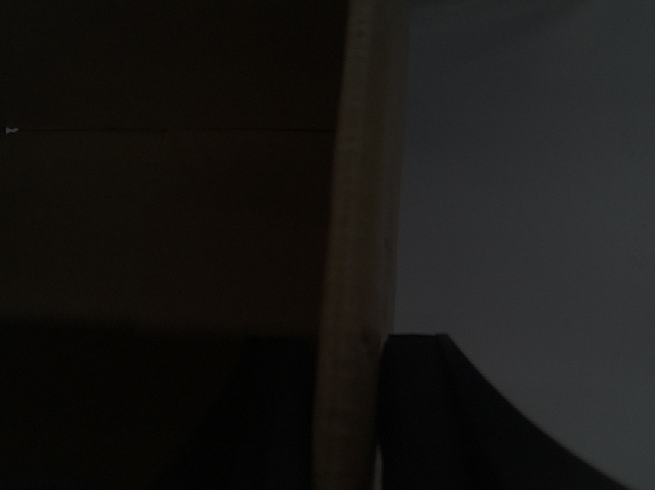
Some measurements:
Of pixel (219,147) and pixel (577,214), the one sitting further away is pixel (577,214).
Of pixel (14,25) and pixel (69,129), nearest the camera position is pixel (14,25).
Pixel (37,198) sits 15 inches from the camera.
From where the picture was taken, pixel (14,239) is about 15 inches away.
